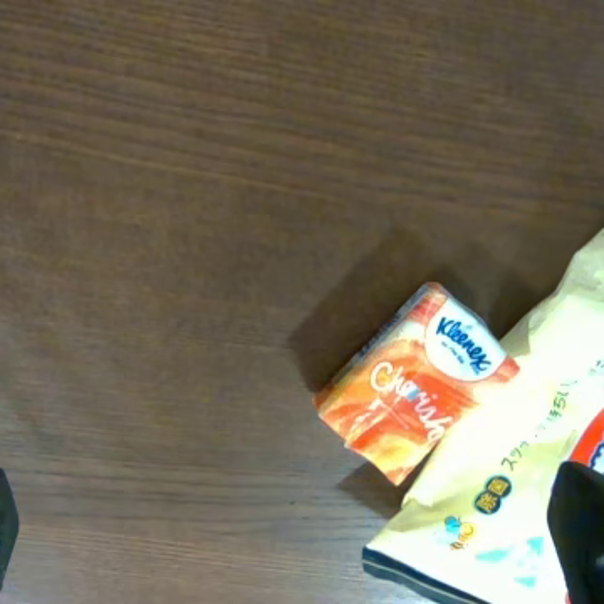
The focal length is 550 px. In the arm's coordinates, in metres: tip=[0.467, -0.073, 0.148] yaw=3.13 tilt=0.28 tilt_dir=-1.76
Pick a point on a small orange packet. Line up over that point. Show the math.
Small orange packet: pixel (398, 395)
Where the gripper would land: (267, 315)
Offset right in the picture ≈ 0.053 m
Offset up in the picture ≈ -0.027 m
Picture right, in the arm's axes = (cos(yaw), sin(yaw)) = (cos(3.13), sin(3.13)) = (-1.000, 0.012)
Picture up, in the arm's axes = (-sin(yaw), cos(yaw)) = (-0.012, -1.000)
Move = offset right × picture right + offset up × picture up = 0.053 × (-1.000, 0.012) + (-0.027) × (-0.012, -1.000) = (-0.053, 0.028) m
Goal = tip + move = (0.467, -0.073) + (-0.053, 0.028) = (0.414, -0.045) m
Length of the move = √((-0.053)² + 0.028²) = 0.060 m
Lined up before the move (within 0.02 m)? 0.060 ≥ 0.02, so no
